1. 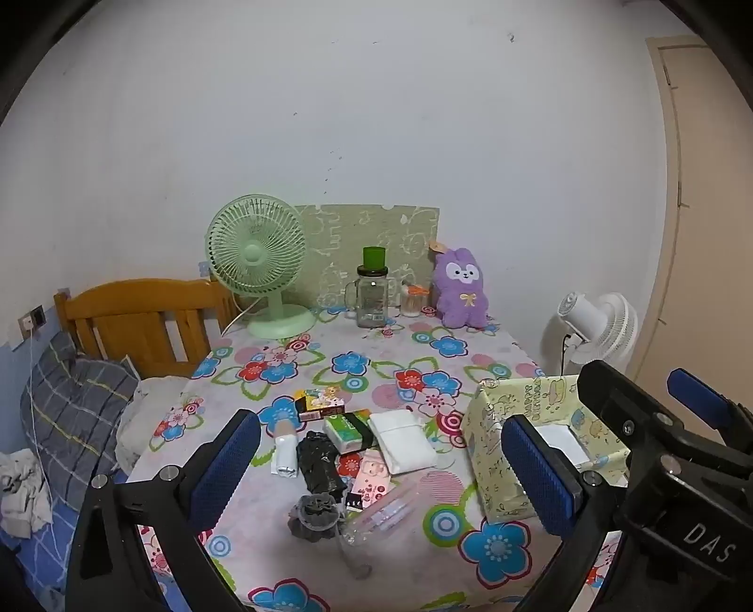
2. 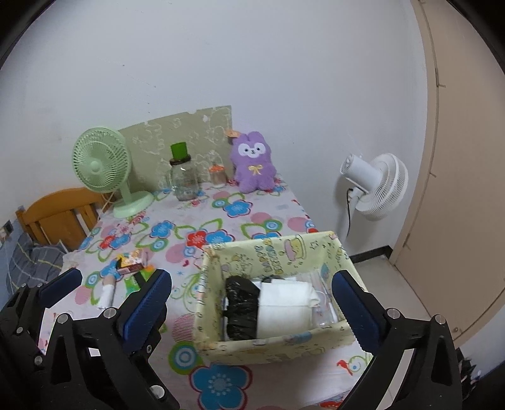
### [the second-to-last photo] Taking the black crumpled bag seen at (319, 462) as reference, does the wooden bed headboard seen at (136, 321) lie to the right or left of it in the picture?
left

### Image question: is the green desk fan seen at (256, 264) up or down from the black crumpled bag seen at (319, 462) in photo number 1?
up

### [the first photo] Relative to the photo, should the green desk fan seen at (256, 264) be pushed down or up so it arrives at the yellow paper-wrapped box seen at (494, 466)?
down

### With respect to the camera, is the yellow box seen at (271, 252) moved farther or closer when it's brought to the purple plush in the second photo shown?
farther

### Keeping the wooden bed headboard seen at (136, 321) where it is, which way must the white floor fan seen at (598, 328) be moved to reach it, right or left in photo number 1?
left

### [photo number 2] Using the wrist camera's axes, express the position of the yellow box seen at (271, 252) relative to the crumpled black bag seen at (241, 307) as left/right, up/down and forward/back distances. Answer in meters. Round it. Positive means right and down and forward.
(0.04, -0.07, 0.04)

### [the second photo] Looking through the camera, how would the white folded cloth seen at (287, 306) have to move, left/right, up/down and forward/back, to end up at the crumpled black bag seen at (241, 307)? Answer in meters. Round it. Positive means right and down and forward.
(-0.06, 0.01, 0.02)

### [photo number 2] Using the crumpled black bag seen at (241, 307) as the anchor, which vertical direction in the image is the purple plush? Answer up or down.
up

